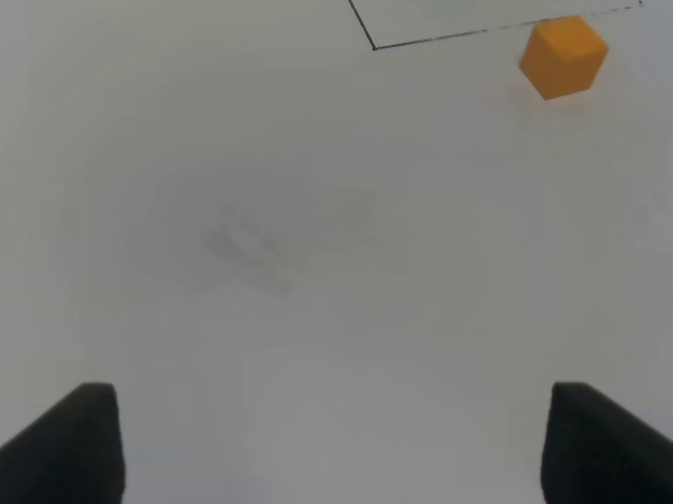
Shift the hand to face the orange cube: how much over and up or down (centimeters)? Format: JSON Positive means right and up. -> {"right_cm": 16.4, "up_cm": 0.6}
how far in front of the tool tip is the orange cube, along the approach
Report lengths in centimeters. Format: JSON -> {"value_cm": 37.9}
